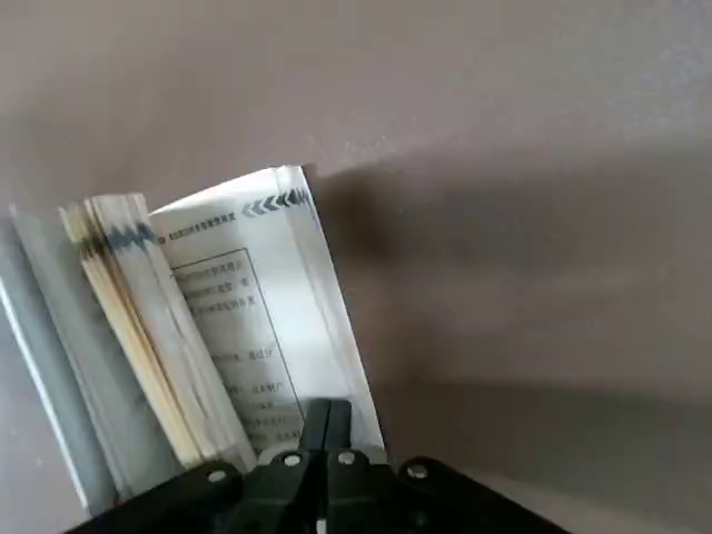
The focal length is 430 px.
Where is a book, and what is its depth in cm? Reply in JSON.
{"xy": [196, 323], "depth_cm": 15.9}
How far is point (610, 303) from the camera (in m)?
0.110
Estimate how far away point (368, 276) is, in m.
0.145
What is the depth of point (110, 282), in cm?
13.2
